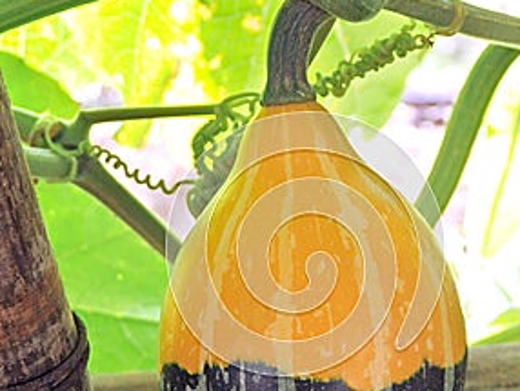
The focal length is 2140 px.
Q1. Looking at the picture, what's the actual width of the gourd stem seen at (293,51)? No need to be exact.
A1. Just about 1 centimeter.

Q2. how long is the gourd stem seen at (293,51)
No need to be exact.
A2. It's about 3 centimeters long.

